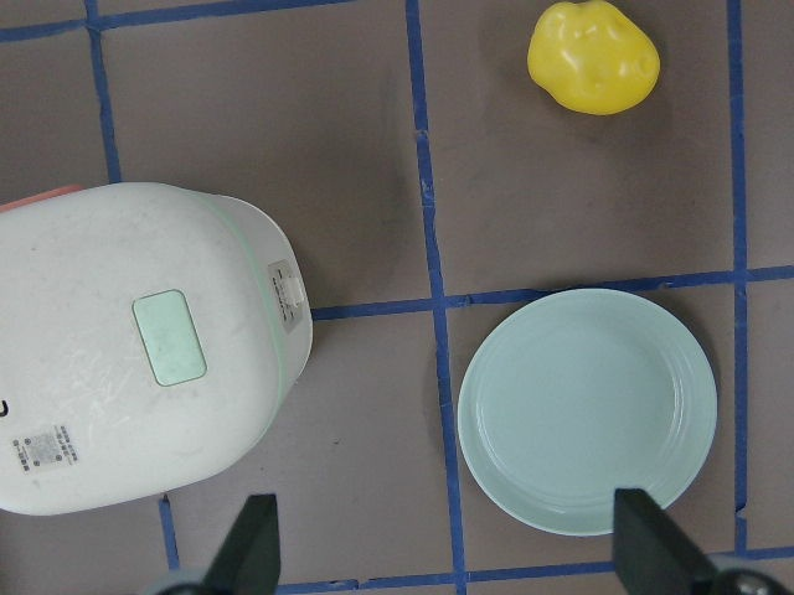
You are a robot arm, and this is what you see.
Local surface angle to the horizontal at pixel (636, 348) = 13°
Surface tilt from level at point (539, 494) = 16°
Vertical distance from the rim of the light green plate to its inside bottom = 0.015 m
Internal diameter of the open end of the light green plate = 0.188 m
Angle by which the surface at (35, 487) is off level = 10°
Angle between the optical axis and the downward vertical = 9°
